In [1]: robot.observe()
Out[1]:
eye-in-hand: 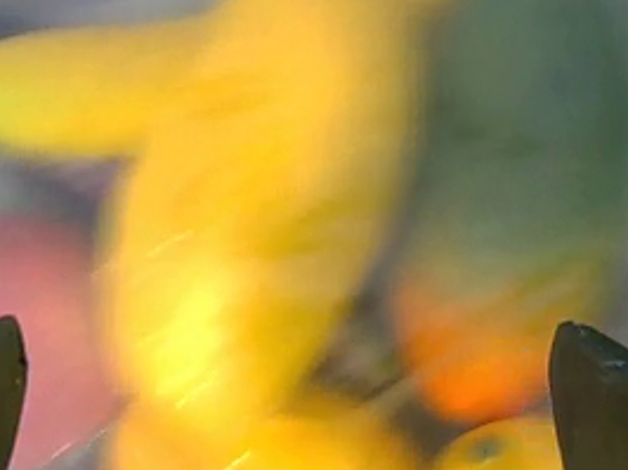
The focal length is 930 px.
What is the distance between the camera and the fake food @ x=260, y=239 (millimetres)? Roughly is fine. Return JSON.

{"result_mm": 226}

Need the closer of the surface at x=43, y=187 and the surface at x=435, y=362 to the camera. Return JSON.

{"result": "surface at x=435, y=362"}

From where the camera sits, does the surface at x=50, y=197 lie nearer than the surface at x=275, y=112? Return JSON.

{"result": false}

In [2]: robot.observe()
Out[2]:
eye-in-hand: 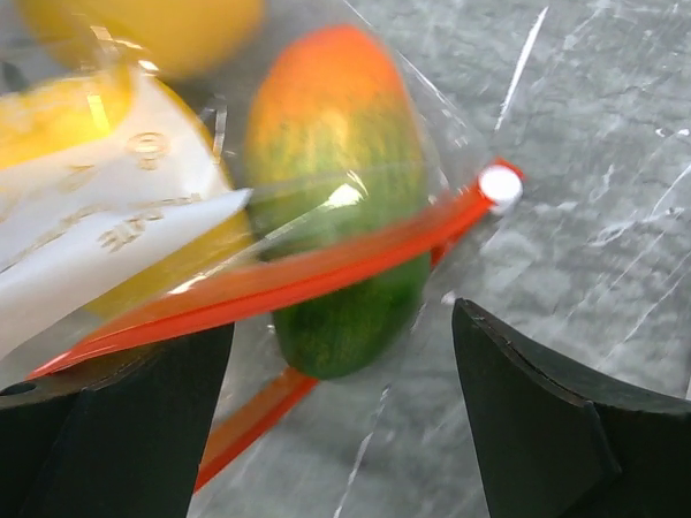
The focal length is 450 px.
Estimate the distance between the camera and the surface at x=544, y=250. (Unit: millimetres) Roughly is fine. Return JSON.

{"result_mm": 191}

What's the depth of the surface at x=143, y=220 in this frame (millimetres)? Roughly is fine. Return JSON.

{"result_mm": 106}

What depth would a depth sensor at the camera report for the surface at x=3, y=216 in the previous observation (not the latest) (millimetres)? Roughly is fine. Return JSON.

{"result_mm": 306}

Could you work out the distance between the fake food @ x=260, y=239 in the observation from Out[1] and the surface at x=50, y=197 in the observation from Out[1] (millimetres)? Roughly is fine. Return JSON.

{"result_mm": 109}

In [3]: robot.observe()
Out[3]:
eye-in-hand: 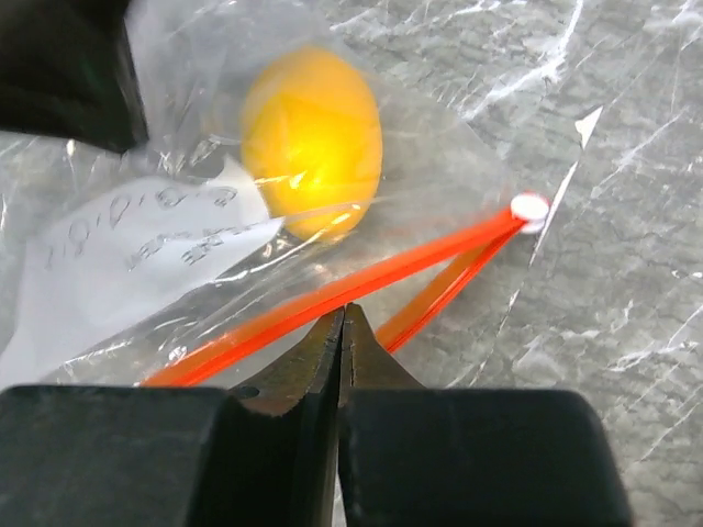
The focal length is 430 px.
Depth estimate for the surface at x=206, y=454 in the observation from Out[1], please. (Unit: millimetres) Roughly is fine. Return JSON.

{"result_mm": 230}

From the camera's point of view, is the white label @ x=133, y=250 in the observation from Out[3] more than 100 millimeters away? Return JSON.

{"result": true}

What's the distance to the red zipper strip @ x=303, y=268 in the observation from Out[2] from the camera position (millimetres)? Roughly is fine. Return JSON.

{"result_mm": 117}

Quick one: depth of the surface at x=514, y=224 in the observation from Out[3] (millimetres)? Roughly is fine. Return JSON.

{"result_mm": 217}

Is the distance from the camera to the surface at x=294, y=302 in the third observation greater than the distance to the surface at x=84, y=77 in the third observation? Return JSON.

{"result": true}

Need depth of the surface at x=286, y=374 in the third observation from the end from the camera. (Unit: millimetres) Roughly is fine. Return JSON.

{"result_mm": 231}

